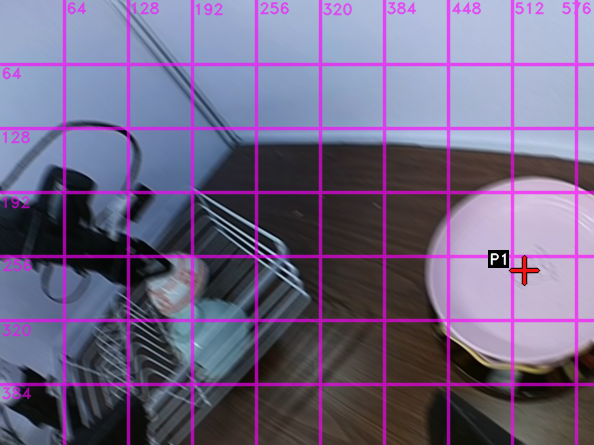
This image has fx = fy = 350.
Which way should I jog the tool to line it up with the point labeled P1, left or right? Right.
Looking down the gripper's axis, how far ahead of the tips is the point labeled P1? 171 mm.
